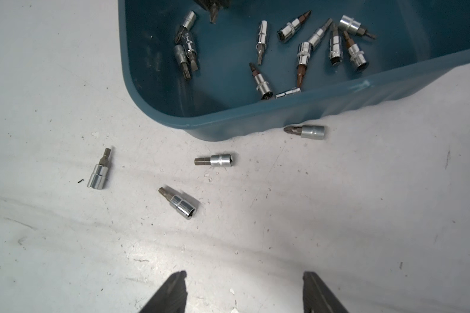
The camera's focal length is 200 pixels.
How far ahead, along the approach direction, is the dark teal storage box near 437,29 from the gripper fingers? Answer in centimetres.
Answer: Around 13.2 cm to go.
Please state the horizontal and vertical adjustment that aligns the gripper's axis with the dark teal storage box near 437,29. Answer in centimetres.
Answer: Shift 15.5 cm right and 11.0 cm up.
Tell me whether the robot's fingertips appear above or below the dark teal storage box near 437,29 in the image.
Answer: In the image, the robot's fingertips are below the dark teal storage box near 437,29.
